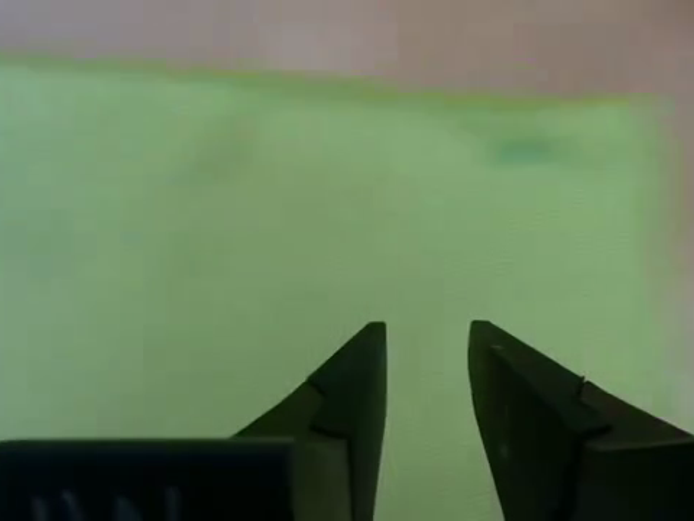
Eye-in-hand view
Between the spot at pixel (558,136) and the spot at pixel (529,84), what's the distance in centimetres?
Straight line: 2.0 cm.

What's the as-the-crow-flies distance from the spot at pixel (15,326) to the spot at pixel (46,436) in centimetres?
The distance is about 3.0 cm.

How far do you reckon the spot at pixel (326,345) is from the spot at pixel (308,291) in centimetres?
About 1.7 cm, straight-line.

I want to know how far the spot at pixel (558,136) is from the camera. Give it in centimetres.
It's about 15.4 cm away.

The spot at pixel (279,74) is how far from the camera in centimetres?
The camera is 14.6 cm from the spot at pixel (279,74).

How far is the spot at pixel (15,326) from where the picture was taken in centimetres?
Approximately 13.0 cm.

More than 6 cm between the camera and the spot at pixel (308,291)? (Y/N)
Y.

